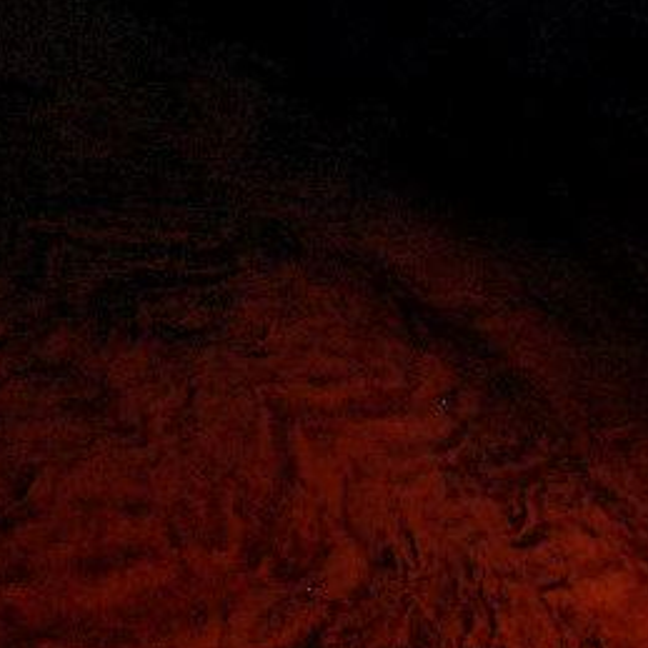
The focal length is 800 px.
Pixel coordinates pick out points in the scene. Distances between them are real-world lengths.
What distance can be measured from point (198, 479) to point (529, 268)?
3528mm

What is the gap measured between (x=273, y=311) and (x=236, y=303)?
0.68 ft

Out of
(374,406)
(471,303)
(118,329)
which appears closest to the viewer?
(118,329)

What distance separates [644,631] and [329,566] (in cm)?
131

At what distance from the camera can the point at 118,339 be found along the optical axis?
3.46 meters

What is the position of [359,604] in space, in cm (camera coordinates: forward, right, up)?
(285, 13, -90)

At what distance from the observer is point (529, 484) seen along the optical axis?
3.73 metres

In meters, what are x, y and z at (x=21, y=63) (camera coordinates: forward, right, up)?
(5.31, -2.01, 1.77)

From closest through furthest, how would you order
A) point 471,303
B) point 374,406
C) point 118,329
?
point 118,329 → point 374,406 → point 471,303

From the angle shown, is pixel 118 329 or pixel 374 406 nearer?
pixel 118 329

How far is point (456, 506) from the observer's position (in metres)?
3.43

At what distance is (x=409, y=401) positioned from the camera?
3.92 m

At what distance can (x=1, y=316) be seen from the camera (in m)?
3.28

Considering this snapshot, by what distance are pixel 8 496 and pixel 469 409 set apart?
7.10 ft

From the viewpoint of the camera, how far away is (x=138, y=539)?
2714mm

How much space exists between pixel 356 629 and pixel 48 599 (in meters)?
0.95

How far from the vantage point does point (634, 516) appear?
12.5 ft

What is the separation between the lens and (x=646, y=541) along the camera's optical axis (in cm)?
370

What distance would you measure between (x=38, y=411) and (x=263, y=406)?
34.5 inches

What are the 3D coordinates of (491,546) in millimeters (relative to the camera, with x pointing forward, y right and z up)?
(3306, 679, -850)

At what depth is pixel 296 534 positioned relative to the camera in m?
2.98
